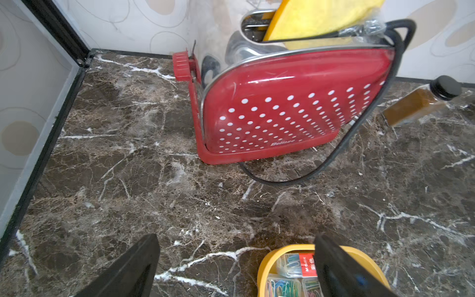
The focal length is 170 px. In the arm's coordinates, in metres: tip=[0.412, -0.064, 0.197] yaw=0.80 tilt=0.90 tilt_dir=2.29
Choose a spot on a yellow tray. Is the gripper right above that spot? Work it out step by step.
Yellow tray: at (268, 264)
Spot straight below the gripper: (224, 234)
Offset right in the image ≈ 0.050 m
Offset up in the image ≈ -0.029 m
Image right, in the arm's axes = (cos(yaw), sin(yaw)) = (cos(0.80), sin(0.80)) = (0.697, 0.717)
Image up, in the arm's axes = (-sin(yaw), cos(yaw)) = (-0.717, 0.697)
Move = offset right × image right + offset up × image up = 0.050 × (0.697, 0.717) + (-0.029) × (-0.717, 0.697) = (0.056, 0.016) m
Goal = tip + move = (0.412, -0.064) + (0.056, 0.016) = (0.468, -0.048) m
Distance to move = √(0.056² + 0.016²) = 0.058 m
Lined up (within 0.02 m)? 0.058 ≥ 0.02, so no
